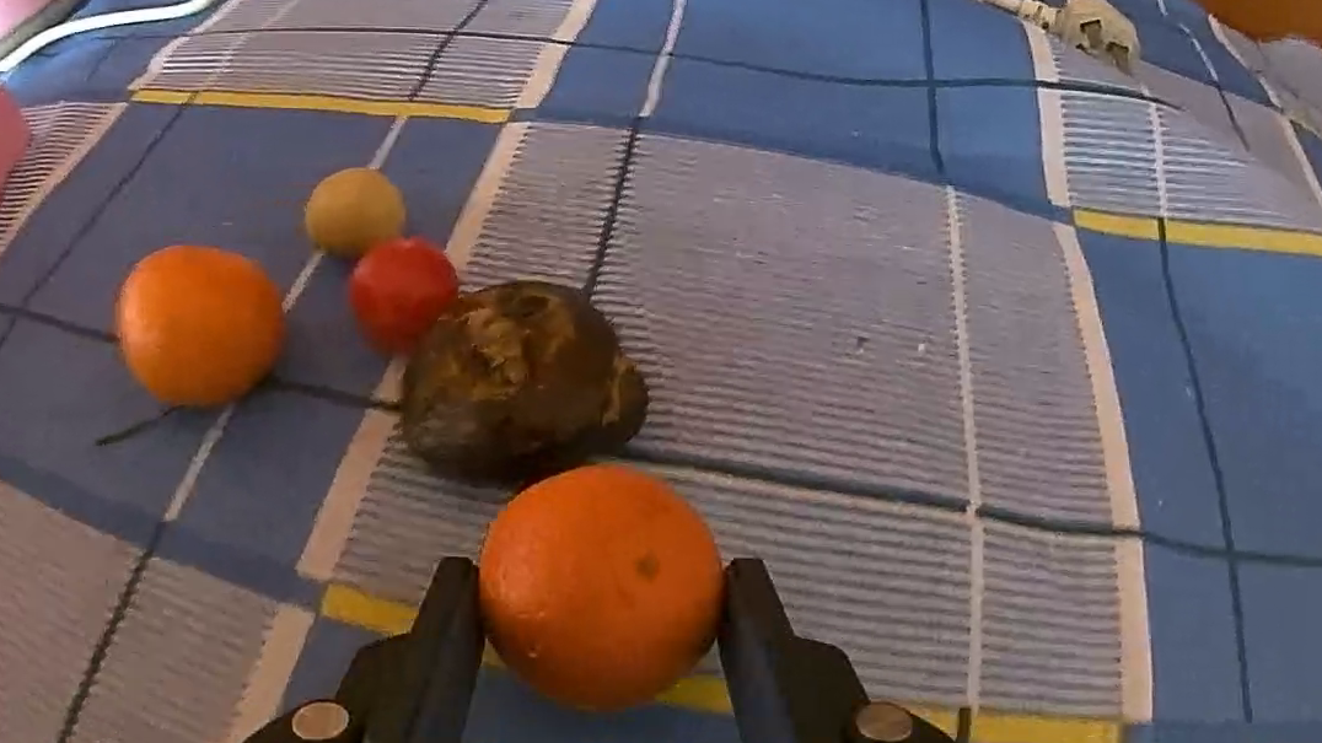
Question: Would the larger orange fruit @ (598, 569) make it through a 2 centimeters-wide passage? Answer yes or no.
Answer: no

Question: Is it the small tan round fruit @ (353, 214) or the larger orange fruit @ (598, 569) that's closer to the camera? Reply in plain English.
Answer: The larger orange fruit is closer to the camera.

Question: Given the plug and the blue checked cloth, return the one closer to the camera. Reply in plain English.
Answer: That's the blue checked cloth.

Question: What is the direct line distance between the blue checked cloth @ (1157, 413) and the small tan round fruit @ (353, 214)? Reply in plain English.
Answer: It's about 20.9 centimeters.

